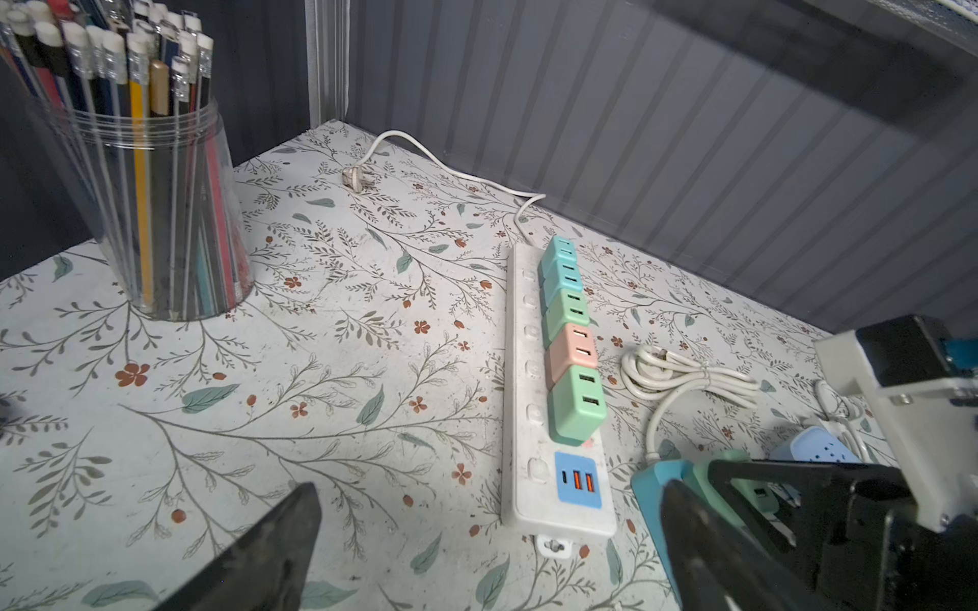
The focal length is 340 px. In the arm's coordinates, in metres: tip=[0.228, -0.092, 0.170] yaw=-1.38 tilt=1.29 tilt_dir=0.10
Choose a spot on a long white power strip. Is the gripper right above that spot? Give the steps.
Long white power strip: at (521, 370)
Where the gripper would land: (402, 607)
Offset right in the picture ≈ 0.074 m
Offset up in the picture ≈ 0.151 m
Picture right, in the arm's axes = (cos(yaw), sin(yaw)) = (cos(-1.38), sin(-1.38)) = (0.190, -0.982)
Picture up, in the arm's axes = (-sin(yaw), cos(yaw)) = (0.982, 0.190)
Move = offset right × picture right + offset up × picture up = 0.074 × (0.190, -0.982) + 0.151 × (0.982, 0.190) = (0.162, -0.044) m
Target = tip + move = (0.228, -0.092) + (0.162, -0.044) = (0.390, -0.136) m
Length of the move = √(0.162² + (-0.044)²) = 0.168 m
Lined up (within 0.02 m)? 0.168 ≥ 0.02, so no
